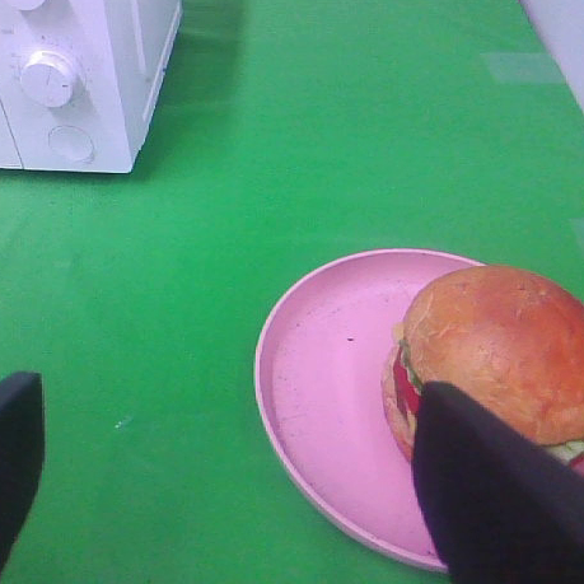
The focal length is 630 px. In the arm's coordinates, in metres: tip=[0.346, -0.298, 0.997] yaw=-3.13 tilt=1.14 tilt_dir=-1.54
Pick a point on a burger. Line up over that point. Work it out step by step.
Burger: at (509, 355)
Spot straight below the gripper: below the picture
Offset right in the picture ≈ 0.127 m
Offset up in the picture ≈ 0.111 m
Picture right, in the arm's axes = (cos(yaw), sin(yaw)) = (cos(-3.13), sin(-3.13)) = (-1.000, -0.012)
Picture up, in the arm's axes = (-sin(yaw), cos(yaw)) = (0.012, -1.000)
Move = offset right * picture right + offset up * picture up = 0.127 * (-1.000, -0.012) + 0.111 * (0.012, -1.000) = (-0.126, -0.113) m
Goal = tip + move = (0.346, -0.298) + (-0.126, -0.113) = (0.220, -0.411) m
Length of the move = sqrt((-0.126)^2 + (-0.113)^2) = 0.169 m
Already lined up (within 0.02 m)? 0.169 >= 0.02, so no
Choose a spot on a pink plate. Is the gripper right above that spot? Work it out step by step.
Pink plate: at (318, 381)
Spot straight below the gripper: below the picture
Offset right in the picture ≈ 0.052 m
Offset up in the picture ≈ 0.159 m
Picture right, in the arm's axes = (cos(yaw), sin(yaw)) = (cos(-3.13), sin(-3.13)) = (-1.000, -0.012)
Picture up, in the arm's axes = (-sin(yaw), cos(yaw)) = (0.012, -1.000)
Move = offset right * picture right + offset up * picture up = 0.052 * (-1.000, -0.012) + 0.159 * (0.012, -1.000) = (-0.050, -0.160) m
Goal = tip + move = (0.346, -0.298) + (-0.050, -0.160) = (0.296, -0.458) m
Length of the move = sqrt((-0.050)^2 + (-0.160)^2) = 0.168 m
Lined up (within 0.02 m)? 0.168 >= 0.02, so no
